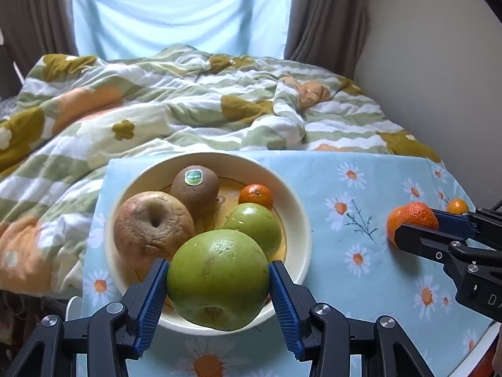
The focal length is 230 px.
A grasp on the large green apple requires a jaw opening of about 4.8 centimeters.
The distance from the cream bowl at column 300, row 216 to the large green apple at column 219, row 280 is 15.6 centimeters.
